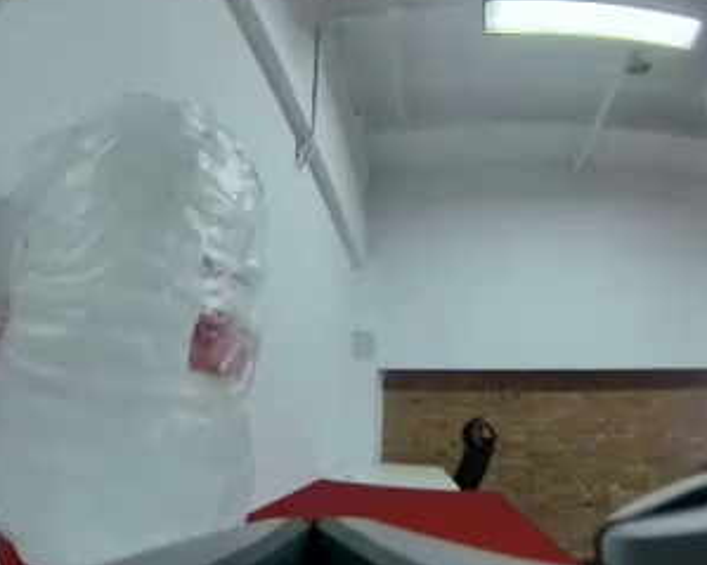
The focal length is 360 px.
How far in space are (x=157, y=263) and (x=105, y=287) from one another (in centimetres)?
4.2

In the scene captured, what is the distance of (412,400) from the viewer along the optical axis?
2309 mm

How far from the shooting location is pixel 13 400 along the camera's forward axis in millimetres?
171

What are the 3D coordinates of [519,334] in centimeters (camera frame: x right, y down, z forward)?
(108.4, 31.4, 225.5)

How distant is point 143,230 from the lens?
24.0cm

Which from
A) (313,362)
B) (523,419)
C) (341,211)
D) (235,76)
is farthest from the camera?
(523,419)

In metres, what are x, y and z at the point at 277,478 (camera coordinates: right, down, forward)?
(-0.232, 0.627, 1.009)

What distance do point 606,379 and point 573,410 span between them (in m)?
0.326

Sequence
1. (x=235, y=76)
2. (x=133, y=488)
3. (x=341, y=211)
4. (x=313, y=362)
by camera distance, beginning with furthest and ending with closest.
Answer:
(x=341, y=211) > (x=313, y=362) > (x=235, y=76) > (x=133, y=488)

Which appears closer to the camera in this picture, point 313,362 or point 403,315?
point 313,362

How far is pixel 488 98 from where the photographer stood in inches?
88.82

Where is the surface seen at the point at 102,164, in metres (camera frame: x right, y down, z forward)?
(-0.191, -0.101, 0.238)

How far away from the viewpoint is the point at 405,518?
92.7 centimetres

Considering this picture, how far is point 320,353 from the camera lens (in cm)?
154.0

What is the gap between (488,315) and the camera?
91.07 inches

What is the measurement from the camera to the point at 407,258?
2.501 meters

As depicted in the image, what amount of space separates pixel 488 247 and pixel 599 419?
4.571 ft

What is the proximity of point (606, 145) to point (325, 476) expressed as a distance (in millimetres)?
2961

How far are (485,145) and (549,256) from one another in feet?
2.950

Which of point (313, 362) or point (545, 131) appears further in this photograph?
point (545, 131)

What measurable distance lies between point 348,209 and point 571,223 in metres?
1.653

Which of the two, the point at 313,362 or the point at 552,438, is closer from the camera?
the point at 313,362

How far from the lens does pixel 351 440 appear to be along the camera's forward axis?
6.742ft
